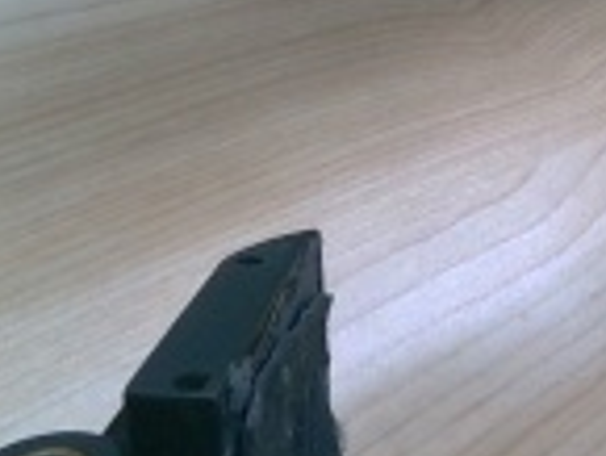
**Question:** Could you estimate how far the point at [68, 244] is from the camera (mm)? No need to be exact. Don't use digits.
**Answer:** One hundred ninety millimetres

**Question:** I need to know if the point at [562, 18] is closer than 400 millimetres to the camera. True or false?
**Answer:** True

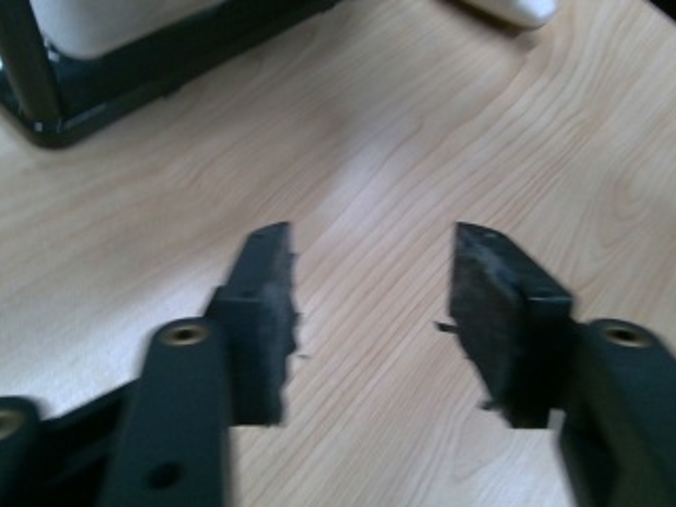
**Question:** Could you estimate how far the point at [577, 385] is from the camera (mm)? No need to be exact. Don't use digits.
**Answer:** Seventy-three millimetres

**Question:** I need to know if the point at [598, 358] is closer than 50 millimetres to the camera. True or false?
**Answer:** False

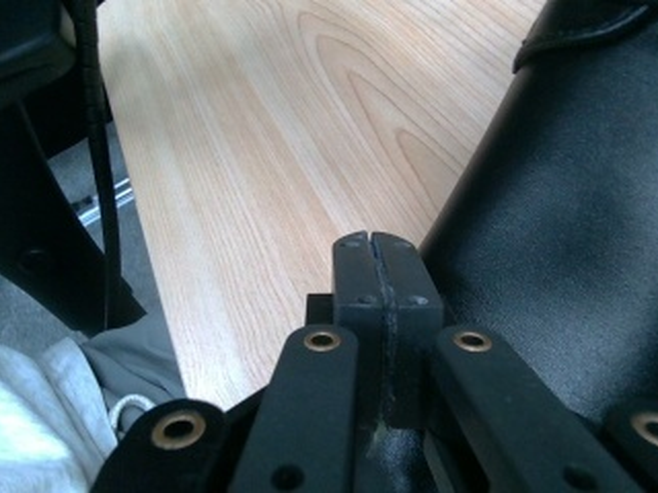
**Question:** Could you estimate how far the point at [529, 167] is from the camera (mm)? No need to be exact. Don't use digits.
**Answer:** One hundred fourteen millimetres

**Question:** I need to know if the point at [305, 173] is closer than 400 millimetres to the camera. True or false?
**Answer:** True

